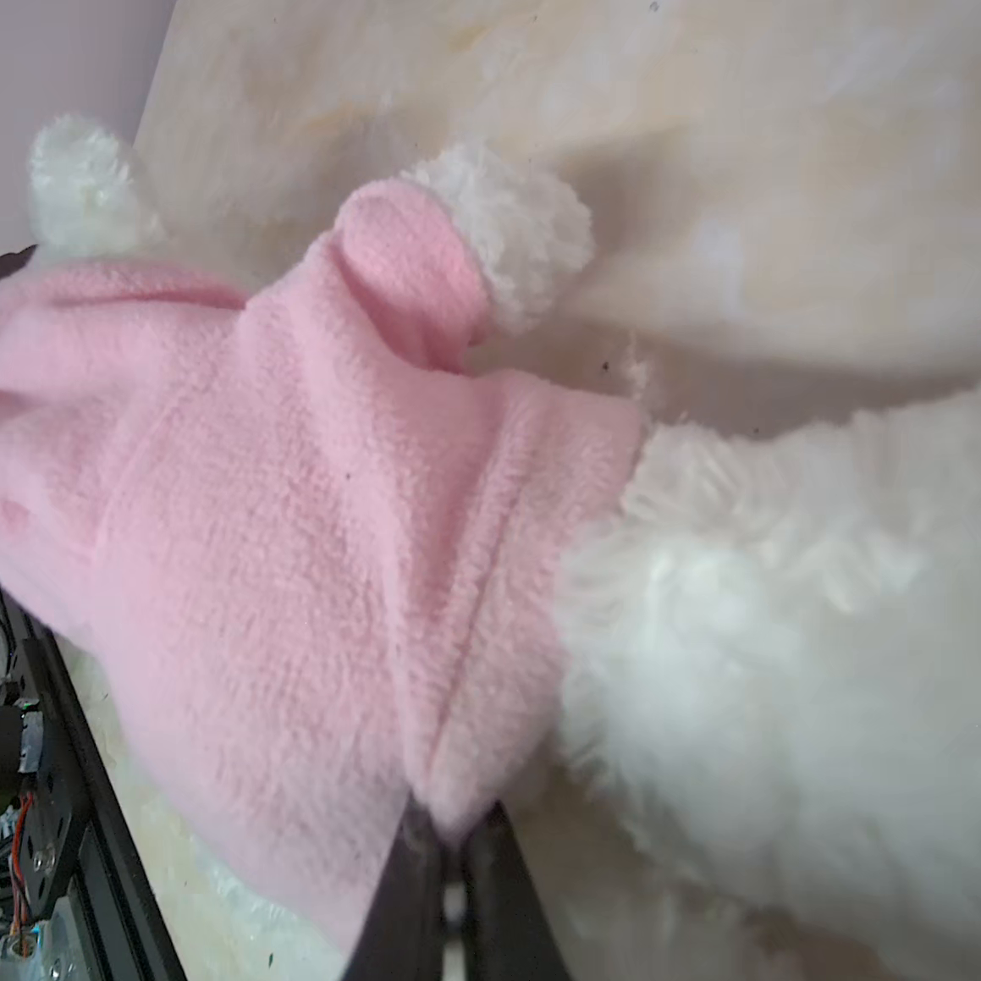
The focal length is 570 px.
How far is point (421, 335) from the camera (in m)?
0.118
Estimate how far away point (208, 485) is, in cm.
10.4
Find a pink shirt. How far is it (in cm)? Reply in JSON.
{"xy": [278, 527], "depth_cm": 9.7}
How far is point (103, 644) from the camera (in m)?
0.112
